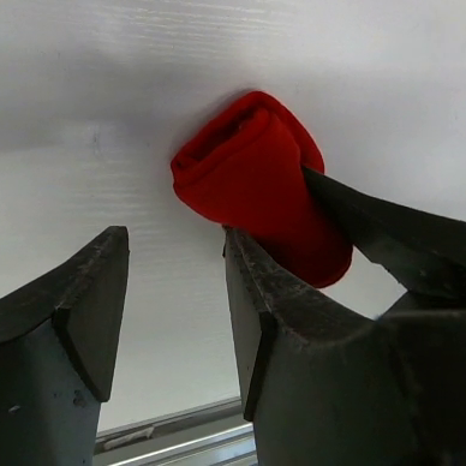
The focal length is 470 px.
Give the along-axis distance from the fingertip plane to the red sock. In centimetres, please. Number only.
3.7
Which way, and how far, should the hand shift sideways to be centered on the red sock? In centimetres, please. Number only. Positive means left.
-2.3
